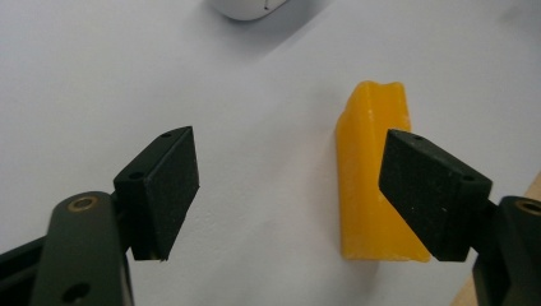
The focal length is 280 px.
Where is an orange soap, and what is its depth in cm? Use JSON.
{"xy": [378, 236], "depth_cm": 14.2}
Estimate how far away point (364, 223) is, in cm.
15.4
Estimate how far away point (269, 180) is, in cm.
21.7
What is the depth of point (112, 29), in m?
0.263
